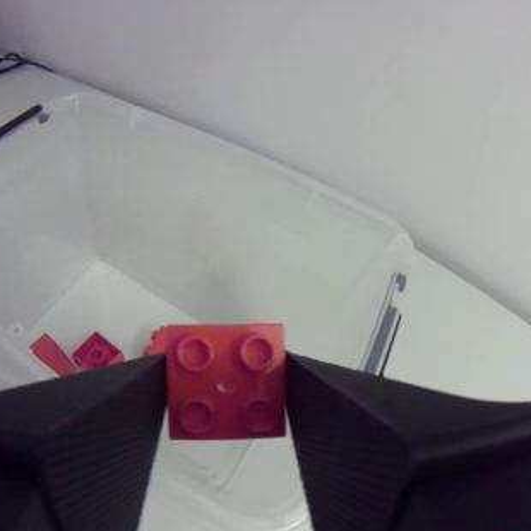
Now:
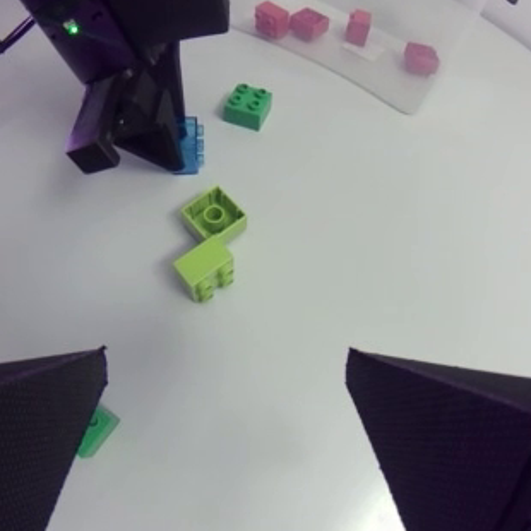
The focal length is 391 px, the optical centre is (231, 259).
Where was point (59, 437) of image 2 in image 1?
on the gripper
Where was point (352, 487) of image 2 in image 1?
out of view
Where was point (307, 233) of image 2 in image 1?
out of view
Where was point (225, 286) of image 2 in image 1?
out of view
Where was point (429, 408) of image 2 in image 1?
on the gripper
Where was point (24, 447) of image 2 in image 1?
on the gripper
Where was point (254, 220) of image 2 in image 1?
out of view
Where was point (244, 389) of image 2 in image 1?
out of view
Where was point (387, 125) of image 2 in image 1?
[185, 517]
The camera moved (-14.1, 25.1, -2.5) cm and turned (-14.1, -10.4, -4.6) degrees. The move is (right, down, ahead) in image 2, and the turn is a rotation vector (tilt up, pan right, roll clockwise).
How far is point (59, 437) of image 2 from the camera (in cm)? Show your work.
In image 1: it moves with the camera, so can't triangulate
Estimated depth ≈ 7.5 cm
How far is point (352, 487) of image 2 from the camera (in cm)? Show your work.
In image 1: out of view, so can't triangulate
Estimated depth ≈ 20.2 cm
